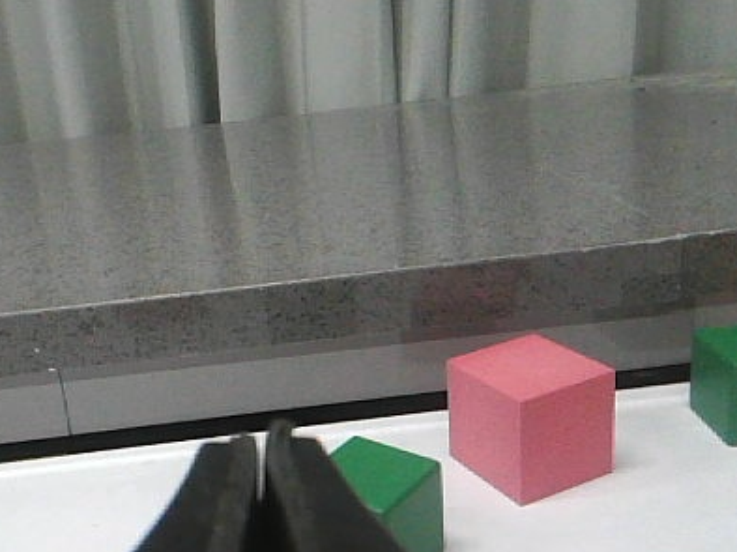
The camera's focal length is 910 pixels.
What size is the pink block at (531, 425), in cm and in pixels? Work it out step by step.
Actual size: about 9.3 cm
Edge pixels: (531, 335), (531, 500)
Size in the image = 500 - 335 = 165 px
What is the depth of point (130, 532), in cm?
48.3
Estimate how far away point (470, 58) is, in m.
1.13
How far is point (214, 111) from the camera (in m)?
1.17
